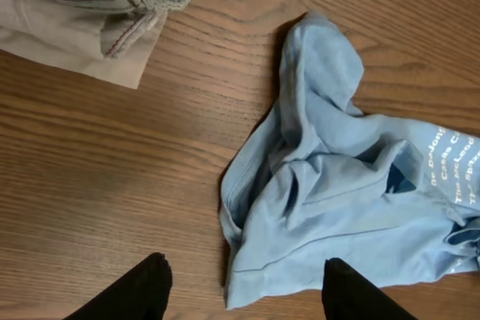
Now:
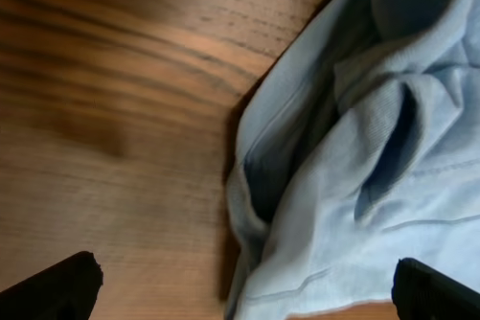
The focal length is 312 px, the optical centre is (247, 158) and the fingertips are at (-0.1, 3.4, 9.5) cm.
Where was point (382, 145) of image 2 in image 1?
[288, 190]
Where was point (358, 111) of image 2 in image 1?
[276, 176]
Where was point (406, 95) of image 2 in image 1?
[292, 170]
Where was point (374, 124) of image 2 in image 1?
[283, 181]
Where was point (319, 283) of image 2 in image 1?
[275, 268]
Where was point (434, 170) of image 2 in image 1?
[317, 201]
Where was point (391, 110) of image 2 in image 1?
[288, 176]
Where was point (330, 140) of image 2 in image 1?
[266, 188]
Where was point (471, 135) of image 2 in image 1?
[328, 184]
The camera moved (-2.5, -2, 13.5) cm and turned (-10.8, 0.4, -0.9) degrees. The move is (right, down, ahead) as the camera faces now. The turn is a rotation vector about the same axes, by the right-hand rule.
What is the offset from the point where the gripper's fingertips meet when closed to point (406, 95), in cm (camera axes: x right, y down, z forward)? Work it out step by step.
In image 1: (292, 170)
Lens distortion: small
Without the rotation = (292, 170) rotated by (10.8, -0.4, 0.9) degrees = (290, 112)
Shift in x = 290 - 406 = -116 px
Pixels from centre = 290 - 247 = 43 px
Depth = (focal length * move right - pixels from centre * move ahead) / shift = (312 * (-2.5) - 43 * 13.5) / (-116) = (-780 - 580.5) / (-116) = -1360.5 / (-116) = 11.7 cm
Right of the camera = (x - centre x) * depth / focal length = (406 - 247) * 11.7 / 312 = 6.0 cm
Down from the camera = (y - centre y) * depth / focal length = (95 - 158) * 11.7 / 312 = -2.4 cm
Offset = (right, down, depth) - fingertips = (6.0, -2.4, 11.7) - (-0.1, 3.4, 9.5) = (6.1, -5.8, 2.2) cm
Would the fingertips close on that exact spot? no
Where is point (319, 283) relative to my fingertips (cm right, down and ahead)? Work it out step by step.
In image 1: (275, 268)
Lens distortion: small
Without the rotation = (275, 268) rotated by (10.8, -0.4, 0.9) degrees = (270, 206)
Shift in y = 206 - 283 = -77 px
Pixels from centre = 206 - 158 = 48 px
Depth = (focal length * move down - pixels from centre * move ahead) / shift = (312 * (-2) - 48 * 13.5) / (-77) = (-624 - 648) / (-77) = -1272 / (-77) = 16.5 cm
Right of the camera = (x - centre x) * depth / focal length = (319 - 247) * 16.5 / 312 = 3.8 cm
Down from the camera = (y - centre y) * depth / focal length = (283 - 158) * 16.5 / 312 = 6.6 cm
Offset = (right, down, depth) - fingertips = (3.8, 6.6, 16.5) - (-0.1, 3.4, 9.5) = (3.9, 3.2, 7.0) cm
Would the fingertips close on that exact spot? no
